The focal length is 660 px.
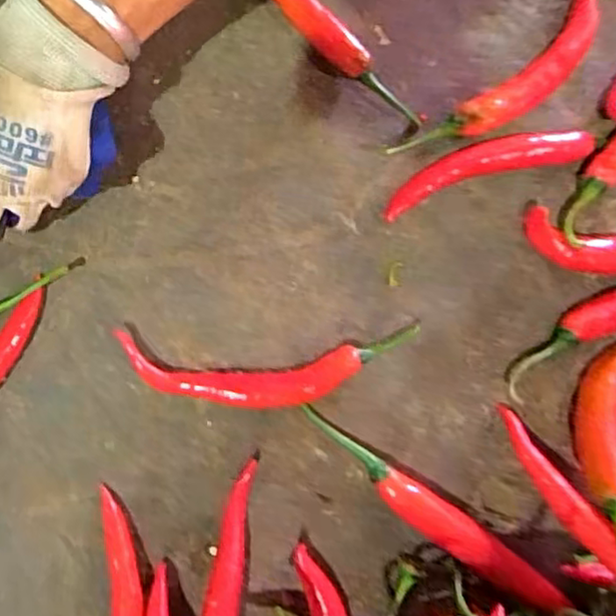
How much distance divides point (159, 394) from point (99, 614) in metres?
0.113

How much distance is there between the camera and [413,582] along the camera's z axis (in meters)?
0.397

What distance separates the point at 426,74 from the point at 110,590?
1.125 feet

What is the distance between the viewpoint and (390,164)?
404mm

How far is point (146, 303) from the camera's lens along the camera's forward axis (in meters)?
0.370

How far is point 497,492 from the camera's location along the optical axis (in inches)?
16.29

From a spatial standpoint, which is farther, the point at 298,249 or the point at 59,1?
the point at 298,249

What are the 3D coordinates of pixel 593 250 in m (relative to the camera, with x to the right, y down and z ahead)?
(0.149, -0.037, 0.406)

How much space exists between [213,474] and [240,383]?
0.055 meters

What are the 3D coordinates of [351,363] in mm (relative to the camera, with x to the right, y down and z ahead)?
(19, 26, 382)

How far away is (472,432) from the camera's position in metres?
0.415

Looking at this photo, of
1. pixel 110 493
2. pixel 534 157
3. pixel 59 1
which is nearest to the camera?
pixel 59 1

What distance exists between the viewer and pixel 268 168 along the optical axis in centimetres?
39.1

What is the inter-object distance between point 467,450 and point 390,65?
0.226m

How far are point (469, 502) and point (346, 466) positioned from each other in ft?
0.225

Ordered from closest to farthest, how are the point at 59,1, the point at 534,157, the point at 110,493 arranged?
the point at 59,1
the point at 110,493
the point at 534,157

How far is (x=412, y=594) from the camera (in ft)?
1.304

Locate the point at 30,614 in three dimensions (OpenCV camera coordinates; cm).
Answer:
(-14.7, 15.8, 35.6)

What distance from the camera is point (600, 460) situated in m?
0.390

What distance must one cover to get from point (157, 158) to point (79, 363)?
0.127 meters

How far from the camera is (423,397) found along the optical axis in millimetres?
411

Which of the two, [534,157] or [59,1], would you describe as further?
[534,157]

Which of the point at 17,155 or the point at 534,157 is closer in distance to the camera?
the point at 17,155
